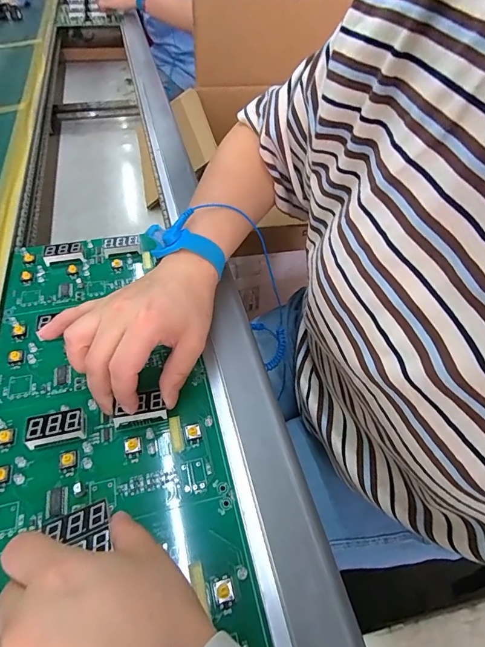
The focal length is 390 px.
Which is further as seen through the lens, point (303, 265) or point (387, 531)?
point (303, 265)

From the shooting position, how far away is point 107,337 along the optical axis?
0.889ft

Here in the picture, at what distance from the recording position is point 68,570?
169mm

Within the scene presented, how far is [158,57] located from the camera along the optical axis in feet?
3.94

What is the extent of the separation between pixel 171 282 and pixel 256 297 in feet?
1.95

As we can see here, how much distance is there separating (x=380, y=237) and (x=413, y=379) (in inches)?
3.45

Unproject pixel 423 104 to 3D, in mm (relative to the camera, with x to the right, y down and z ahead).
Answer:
(100, -121, 217)

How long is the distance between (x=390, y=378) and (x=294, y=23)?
0.79 meters

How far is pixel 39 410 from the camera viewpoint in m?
0.30

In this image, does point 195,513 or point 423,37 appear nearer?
point 423,37

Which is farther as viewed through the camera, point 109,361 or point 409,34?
point 109,361

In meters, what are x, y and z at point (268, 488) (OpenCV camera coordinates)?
(0.017, 0.109, 0.258)

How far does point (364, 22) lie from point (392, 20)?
0.02 metres

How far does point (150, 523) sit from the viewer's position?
0.25 m

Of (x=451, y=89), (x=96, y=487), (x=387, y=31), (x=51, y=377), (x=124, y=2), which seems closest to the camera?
(x=451, y=89)

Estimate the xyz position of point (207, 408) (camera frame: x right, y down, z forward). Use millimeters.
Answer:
(-27, 67, 307)

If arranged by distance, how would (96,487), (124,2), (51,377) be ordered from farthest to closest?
(124,2)
(51,377)
(96,487)

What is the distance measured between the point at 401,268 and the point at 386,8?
0.15 metres

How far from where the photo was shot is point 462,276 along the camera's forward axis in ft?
0.68

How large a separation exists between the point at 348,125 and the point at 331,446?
0.836ft

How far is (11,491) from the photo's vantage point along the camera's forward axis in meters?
0.26

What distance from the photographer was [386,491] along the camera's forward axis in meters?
0.29

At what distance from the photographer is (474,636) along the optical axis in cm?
39.4
